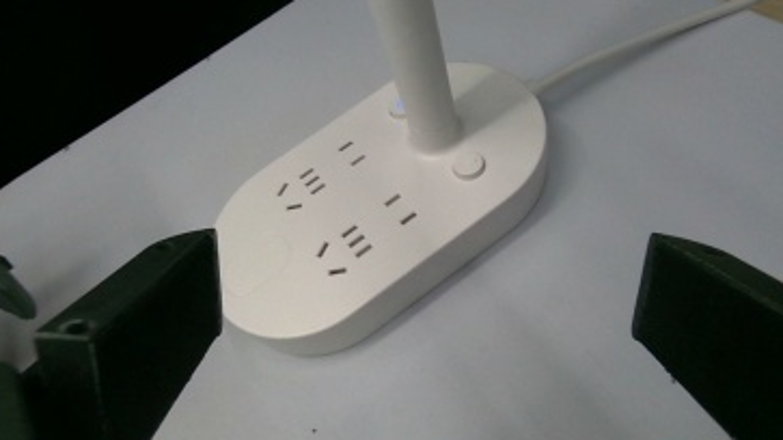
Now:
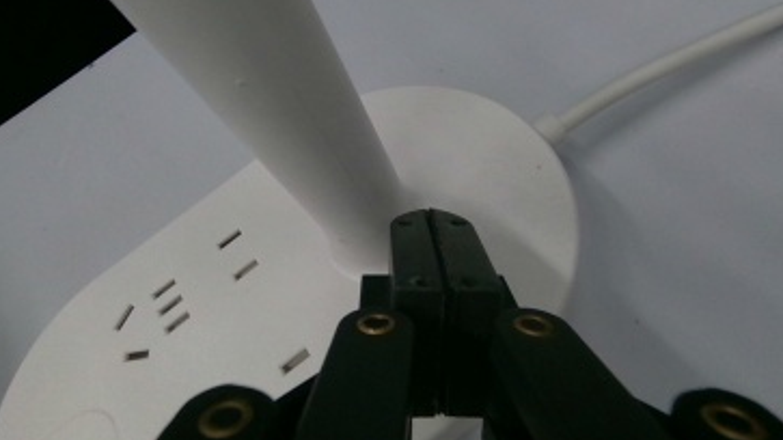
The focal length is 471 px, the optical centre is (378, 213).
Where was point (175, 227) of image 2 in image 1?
[309, 142]
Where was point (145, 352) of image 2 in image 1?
[299, 205]
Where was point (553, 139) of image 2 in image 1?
[537, 94]
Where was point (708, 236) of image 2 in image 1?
[624, 147]
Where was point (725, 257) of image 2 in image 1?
[632, 158]
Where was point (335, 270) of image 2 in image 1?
[413, 157]
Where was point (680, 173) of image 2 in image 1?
[611, 115]
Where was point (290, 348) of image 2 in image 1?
[389, 194]
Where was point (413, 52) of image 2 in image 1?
[447, 47]
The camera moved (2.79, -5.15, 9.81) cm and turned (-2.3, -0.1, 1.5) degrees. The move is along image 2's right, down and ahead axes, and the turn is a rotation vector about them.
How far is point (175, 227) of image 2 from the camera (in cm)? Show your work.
Same point in image 1: (309, 142)
Lens distortion: small
Corrected for the turn = (309, 142) rotated by (2.3, 0.1, -1.5) degrees = (307, 124)
Shift in x = 307 − 175 = 132 px
Pixels from centre = 307 − 378 = -71 px
Depth = (focal length × move right − pixels from centre × move ahead) ÷ shift = (471 × 2.79 − (-71) × 9.81) ÷ 132 = (1314.09 − (-696.51)) ÷ 132 = 2010.6 ÷ 132 = 15.2 cm
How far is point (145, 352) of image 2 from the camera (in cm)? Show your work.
Same point in image 1: (299, 205)
Lens distortion: small
Corrected for the turn = (299, 205) rotated by (2.3, 0.1, -1.5) degrees = (299, 188)
Shift in y = 188 − 352 = -164 px
Pixels from centre = 188 − 213 = -25 px
Depth = (focal length × move down − pixels from centre × move ahead) ÷ shift = (471 × (-5.15) − (-25) × 9.81) ÷ (-164) = (-2425.65 − (-245.25)) ÷ (-164) = -2180.4 ÷ (-164) = 13.3 cm
